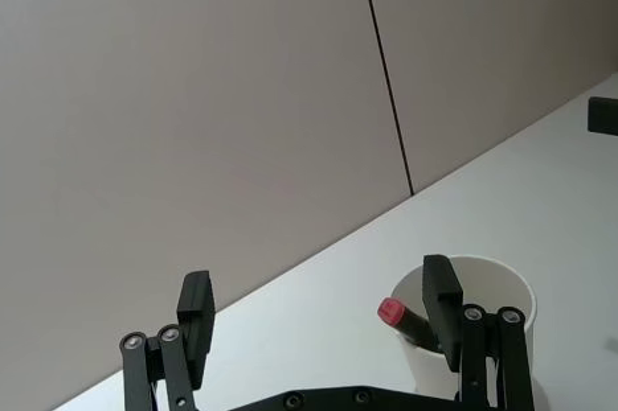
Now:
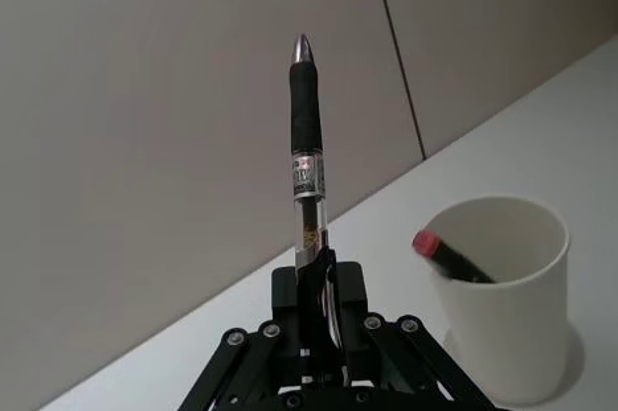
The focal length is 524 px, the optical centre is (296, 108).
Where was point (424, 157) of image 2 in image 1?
[411, 193]
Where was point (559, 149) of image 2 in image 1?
[545, 193]
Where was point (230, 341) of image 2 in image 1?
on the gripper
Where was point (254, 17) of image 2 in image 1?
[245, 52]
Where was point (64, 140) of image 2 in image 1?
[48, 170]
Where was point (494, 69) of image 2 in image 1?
[487, 105]
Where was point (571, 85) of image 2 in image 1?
[564, 124]
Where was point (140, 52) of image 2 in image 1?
[129, 85]
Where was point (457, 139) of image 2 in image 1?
[446, 174]
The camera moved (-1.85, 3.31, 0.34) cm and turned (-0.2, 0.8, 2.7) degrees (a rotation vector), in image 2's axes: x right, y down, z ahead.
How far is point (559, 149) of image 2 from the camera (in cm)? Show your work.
Match in image 1: (545, 193)
Lens distortion: small
Without the rotation = (545, 193) rotated by (0.2, -0.8, -2.7) degrees = (540, 179)
Parallax in y = 179 − 149 = 30 px
Pixels from centre = 179 − 108 = 71 px
Depth = (focal length × move down − pixels from centre × move ahead) ÷ parallax = (524 × 3.31 − 71 × 0.34) ÷ 30 = (1734.44 − 24.14) ÷ 30 = 1710.3 ÷ 30 = 57.0 cm
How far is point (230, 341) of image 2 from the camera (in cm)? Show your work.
Match in image 1: it moves with the camera, so can't triangulate
Depth by eye ≈ 14.6 cm
